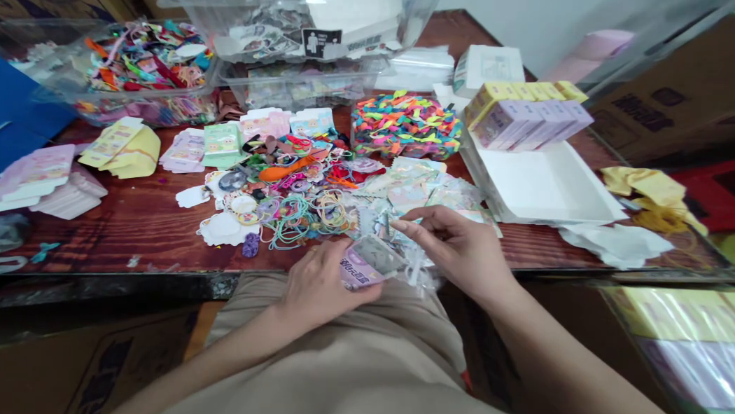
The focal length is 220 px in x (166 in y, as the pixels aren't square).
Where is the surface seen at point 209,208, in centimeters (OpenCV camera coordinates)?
(-28.1, 0.4, 34.1)

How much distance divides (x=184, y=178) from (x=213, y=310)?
0.398 metres

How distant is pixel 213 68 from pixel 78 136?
0.380m

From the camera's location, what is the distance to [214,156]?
370 mm

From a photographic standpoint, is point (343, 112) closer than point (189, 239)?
No

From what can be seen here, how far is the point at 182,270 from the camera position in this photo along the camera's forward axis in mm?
290

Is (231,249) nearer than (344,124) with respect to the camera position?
Yes

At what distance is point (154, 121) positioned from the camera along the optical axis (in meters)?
0.367

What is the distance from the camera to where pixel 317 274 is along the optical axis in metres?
0.234

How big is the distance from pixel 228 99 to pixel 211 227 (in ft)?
1.351

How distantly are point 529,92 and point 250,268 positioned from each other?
59.8 cm

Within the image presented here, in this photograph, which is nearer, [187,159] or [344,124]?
[187,159]

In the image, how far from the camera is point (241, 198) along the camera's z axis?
33.7 cm

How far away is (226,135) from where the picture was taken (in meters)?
0.368

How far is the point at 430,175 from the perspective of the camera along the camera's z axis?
0.429 metres

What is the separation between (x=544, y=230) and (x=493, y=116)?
0.871ft

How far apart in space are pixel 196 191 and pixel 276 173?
0.169 meters

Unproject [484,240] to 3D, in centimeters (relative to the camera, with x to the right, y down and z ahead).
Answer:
(9.5, 3.7, 22.4)

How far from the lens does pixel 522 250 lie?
413mm

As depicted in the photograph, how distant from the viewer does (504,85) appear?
1.431ft

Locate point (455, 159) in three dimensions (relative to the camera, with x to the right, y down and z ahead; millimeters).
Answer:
(167, -126, 488)
